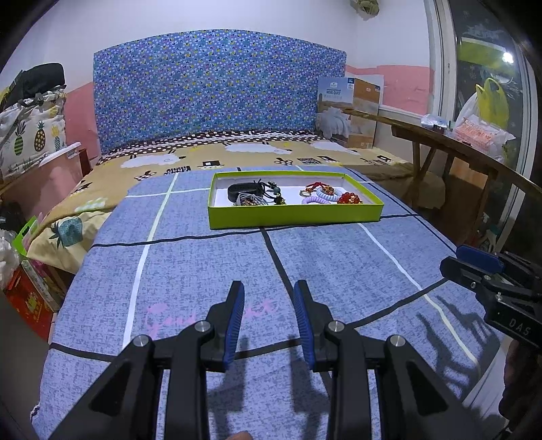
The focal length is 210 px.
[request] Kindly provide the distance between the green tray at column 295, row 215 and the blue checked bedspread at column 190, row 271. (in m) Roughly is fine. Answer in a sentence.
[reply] From the green tray at column 295, row 215 to the blue checked bedspread at column 190, row 271 it is 0.16 meters.
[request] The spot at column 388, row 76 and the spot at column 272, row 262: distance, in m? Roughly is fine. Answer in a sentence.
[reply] The straight-line distance between the spot at column 388, row 76 and the spot at column 272, row 262 is 1.73 meters.
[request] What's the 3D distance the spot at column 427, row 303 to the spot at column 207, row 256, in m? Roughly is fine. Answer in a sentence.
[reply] The spot at column 427, row 303 and the spot at column 207, row 256 sit about 0.26 meters from each other.
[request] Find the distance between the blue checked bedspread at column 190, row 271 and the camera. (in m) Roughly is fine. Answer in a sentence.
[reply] In camera coordinates, the blue checked bedspread at column 190, row 271 has a depth of 0.21 meters.
